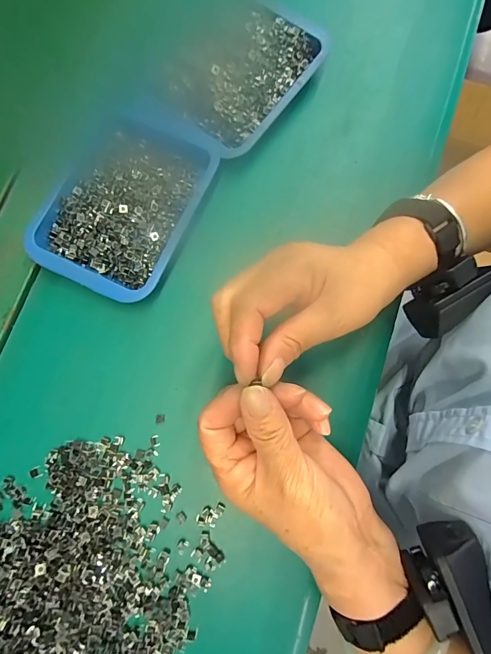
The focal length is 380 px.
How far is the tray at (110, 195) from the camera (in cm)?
32.7
